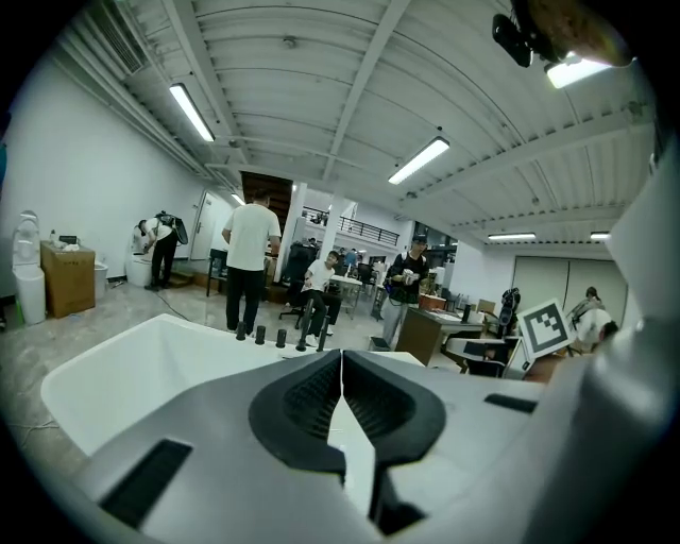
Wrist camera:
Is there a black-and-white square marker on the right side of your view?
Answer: Yes, there is.
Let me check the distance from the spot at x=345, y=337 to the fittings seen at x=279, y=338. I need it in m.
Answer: 1.85 meters
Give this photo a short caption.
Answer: Gripper's view of a busy workshop
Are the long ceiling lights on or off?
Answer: The ceiling lights are on.
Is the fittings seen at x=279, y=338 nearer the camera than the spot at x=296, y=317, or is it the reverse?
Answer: The fittings seen at x=279, y=338
